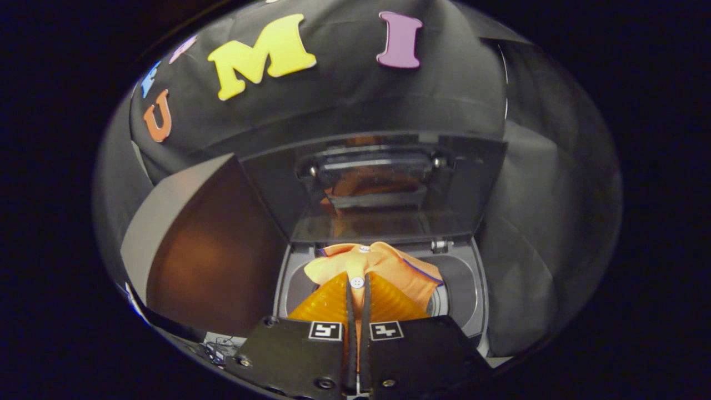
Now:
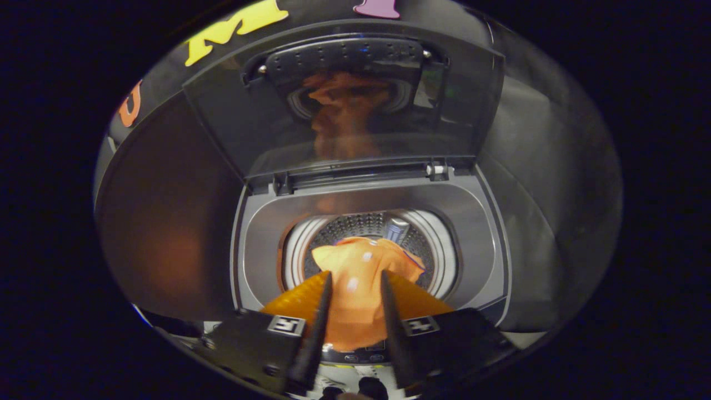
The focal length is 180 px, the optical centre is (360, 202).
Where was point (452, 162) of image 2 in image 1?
[453, 237]
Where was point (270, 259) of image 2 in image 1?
hidden
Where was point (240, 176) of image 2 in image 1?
[284, 237]
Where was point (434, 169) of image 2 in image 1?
[437, 244]
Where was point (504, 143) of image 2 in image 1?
[509, 199]
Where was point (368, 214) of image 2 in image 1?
hidden
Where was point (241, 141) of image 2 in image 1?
[290, 216]
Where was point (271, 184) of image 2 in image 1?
[311, 248]
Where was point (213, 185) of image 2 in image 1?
[260, 241]
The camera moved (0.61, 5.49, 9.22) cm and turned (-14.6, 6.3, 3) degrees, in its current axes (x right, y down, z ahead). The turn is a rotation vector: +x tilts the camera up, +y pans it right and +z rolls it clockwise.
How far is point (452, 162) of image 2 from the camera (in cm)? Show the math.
Same point in image 1: (453, 237)
Lens distortion: too large to triangulate
Estimated depth ≈ 23.3 cm
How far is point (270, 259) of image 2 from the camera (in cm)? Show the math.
Same point in image 1: hidden, so can't triangulate
Estimated depth ≈ 22.7 cm
